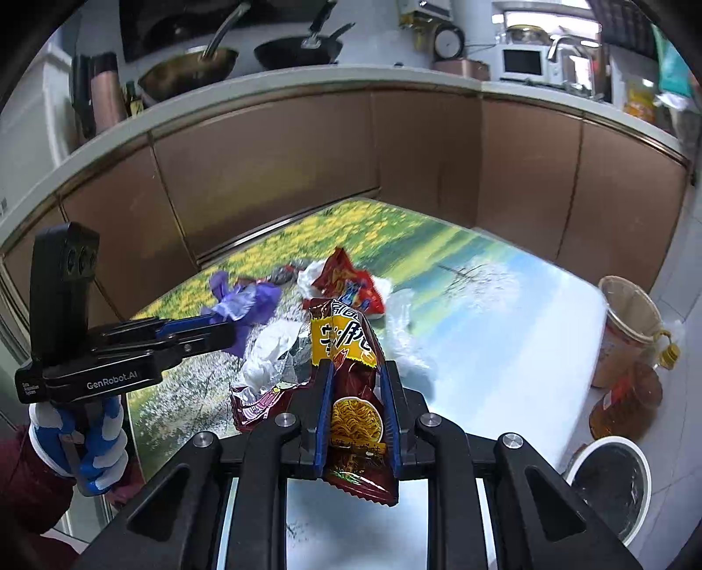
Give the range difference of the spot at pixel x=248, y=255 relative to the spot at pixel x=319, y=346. roughly 34.0 centimetres
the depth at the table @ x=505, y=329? roughly 27.6 centimetres
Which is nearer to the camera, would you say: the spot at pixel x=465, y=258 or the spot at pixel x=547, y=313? the spot at pixel x=547, y=313
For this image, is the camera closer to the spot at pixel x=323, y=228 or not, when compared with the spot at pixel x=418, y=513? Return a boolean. false
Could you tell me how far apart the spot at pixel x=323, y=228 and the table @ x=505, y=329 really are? roughly 38.3 centimetres
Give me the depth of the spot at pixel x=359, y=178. roughly 72.6 centimetres
